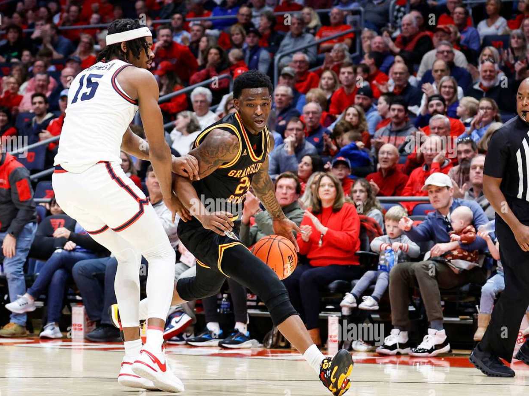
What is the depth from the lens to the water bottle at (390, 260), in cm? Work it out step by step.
Edges: (387, 249), (390, 270)
Physical size across the view: about 19.0 cm
Size in the image = sqrt((390 - 387)^2 + (270 - 249)^2) = 21 px
Focal length: about 840 px
Distance from the camera = focal length * physical size / size in the image = 840 * 19.0 / 21 = 760.0 cm
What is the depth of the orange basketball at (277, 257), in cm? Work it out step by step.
Edges: (260, 239), (294, 271)
Physical size across the view: about 27.8 cm
Size in the image = sqrt((294 - 260)^2 + (271 - 239)^2) = 47 px
Distance from the camera = focal length * physical size / size in the image = 840 * 27.8 / 47 = 496.9 cm
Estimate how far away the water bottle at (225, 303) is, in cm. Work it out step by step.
Edges: (223, 293), (225, 314)
Physical size across the view: about 19.7 cm
Size in the image = sqrt((225 - 223)^2 + (314 - 293)^2) = 21 px
Distance from the camera = focal length * physical size / size in the image = 840 * 19.7 / 21 = 788.0 cm
